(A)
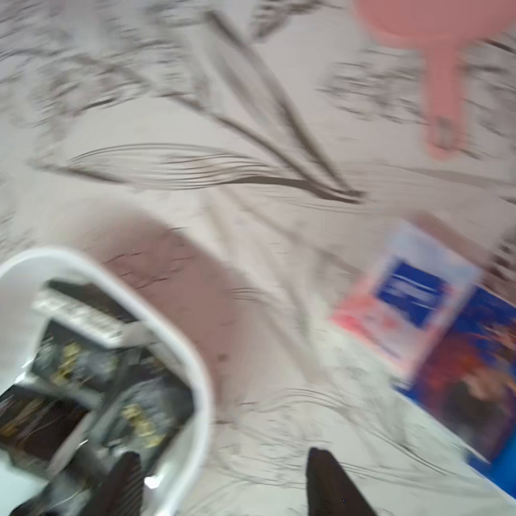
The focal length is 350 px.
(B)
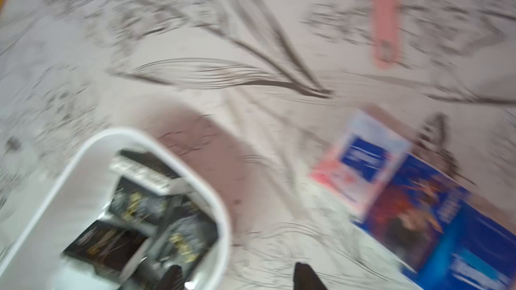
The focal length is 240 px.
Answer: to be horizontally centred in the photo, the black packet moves right.
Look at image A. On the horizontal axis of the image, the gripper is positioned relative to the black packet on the right.
